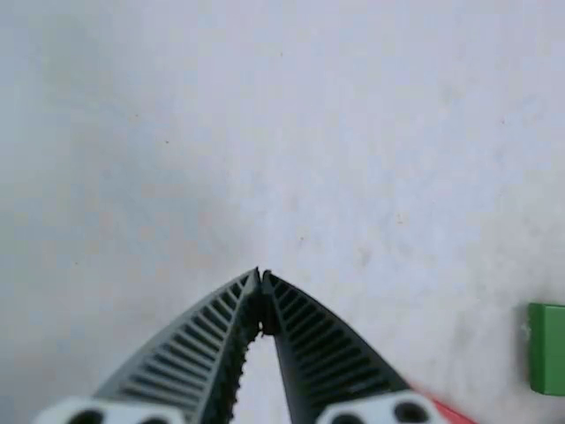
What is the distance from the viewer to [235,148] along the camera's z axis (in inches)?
6.70

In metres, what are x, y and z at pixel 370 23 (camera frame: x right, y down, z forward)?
(0.039, -0.085, 0.179)

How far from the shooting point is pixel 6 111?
173 millimetres

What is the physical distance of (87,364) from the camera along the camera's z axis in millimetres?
157

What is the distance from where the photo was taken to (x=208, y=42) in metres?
0.178

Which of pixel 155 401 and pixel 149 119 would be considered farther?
pixel 149 119

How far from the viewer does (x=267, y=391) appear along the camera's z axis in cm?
15.5

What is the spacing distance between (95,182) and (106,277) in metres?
0.040

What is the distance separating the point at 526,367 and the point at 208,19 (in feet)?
0.647

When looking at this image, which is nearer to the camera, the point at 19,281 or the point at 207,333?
the point at 207,333

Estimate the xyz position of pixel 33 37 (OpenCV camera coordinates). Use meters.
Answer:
(-0.112, -0.079, 0.179)

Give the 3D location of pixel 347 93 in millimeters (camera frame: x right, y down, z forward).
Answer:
(28, -53, 174)

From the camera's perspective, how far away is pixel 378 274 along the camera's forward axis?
0.532 ft

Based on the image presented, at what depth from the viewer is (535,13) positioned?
7.07 inches

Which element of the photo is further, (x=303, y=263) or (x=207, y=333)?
(x=303, y=263)

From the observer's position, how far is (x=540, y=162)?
0.170 m

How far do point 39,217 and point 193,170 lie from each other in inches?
2.61

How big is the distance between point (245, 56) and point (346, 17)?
4.9cm

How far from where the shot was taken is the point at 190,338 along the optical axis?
0.306 feet

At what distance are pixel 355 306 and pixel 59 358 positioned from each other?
118mm

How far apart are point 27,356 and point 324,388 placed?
0.134 meters
